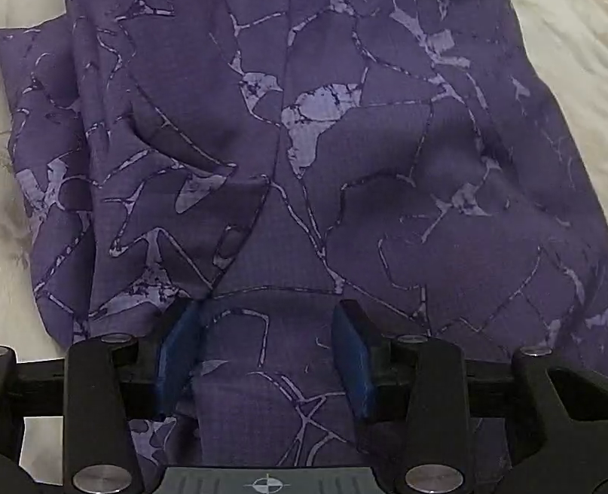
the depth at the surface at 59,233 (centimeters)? Looks like 15.9 centimeters.
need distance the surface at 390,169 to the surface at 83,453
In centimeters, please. Just about 13.4 centimeters.
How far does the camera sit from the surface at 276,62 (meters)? Around 0.181 meters.
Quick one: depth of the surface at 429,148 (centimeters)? 18.2 centimeters or so.
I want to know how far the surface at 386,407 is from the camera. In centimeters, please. Somewhere near 9.8 centimeters.
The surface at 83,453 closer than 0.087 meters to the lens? Yes
